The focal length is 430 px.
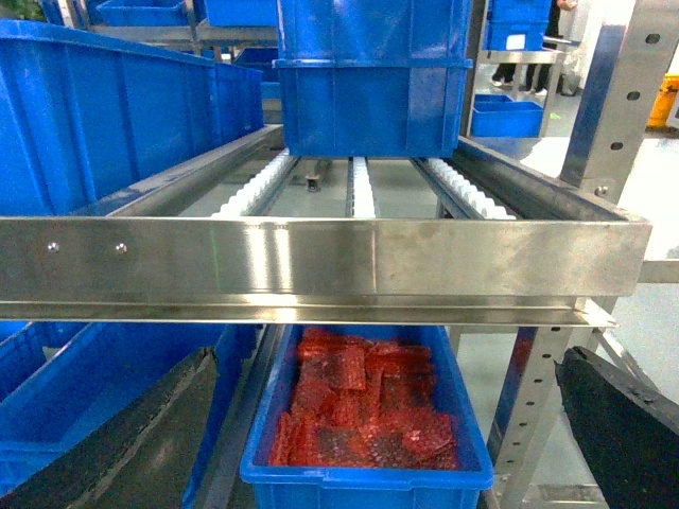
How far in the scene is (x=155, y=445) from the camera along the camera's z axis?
2.85 inches

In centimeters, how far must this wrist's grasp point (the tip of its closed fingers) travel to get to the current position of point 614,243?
32.3

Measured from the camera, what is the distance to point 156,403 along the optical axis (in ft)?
0.253

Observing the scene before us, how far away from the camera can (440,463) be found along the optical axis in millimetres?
700

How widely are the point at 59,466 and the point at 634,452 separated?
0.317 ft

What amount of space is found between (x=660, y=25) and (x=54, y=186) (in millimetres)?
566

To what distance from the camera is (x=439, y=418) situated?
0.767 meters

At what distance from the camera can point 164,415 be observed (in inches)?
2.96

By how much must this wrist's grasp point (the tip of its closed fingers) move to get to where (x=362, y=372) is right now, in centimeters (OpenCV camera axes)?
(2.4, 20.3, 78.3)

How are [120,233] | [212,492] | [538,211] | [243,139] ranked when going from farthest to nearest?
1. [243,139]
2. [212,492]
3. [538,211]
4. [120,233]

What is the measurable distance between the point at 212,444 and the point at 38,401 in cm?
31.9

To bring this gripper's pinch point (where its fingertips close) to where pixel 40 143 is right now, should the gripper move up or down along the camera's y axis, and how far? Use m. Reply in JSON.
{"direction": "up", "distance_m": 0.131}

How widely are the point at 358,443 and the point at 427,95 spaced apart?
62.1cm

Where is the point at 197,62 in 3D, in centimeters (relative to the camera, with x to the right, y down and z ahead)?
(-24.7, -33.6, 70.6)

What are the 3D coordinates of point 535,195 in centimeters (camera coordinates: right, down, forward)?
(23.3, -8.4, 52.5)

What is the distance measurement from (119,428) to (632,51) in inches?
19.26

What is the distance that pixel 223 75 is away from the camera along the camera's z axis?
84.3cm

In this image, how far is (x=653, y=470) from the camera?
2.93 inches

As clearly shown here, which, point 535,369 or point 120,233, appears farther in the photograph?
point 535,369

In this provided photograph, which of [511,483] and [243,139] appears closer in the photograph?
[511,483]

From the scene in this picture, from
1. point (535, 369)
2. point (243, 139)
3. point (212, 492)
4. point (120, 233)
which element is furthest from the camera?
point (243, 139)

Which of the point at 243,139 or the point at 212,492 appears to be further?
the point at 243,139

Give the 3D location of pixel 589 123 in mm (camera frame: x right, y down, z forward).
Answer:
(253, -146, 442)

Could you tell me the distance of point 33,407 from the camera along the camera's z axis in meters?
0.754

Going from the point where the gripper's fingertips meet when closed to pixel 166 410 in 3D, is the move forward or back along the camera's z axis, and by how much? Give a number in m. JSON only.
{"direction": "back", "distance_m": 0.025}

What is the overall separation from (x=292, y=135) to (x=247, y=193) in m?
0.301

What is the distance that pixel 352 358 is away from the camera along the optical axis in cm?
91.9
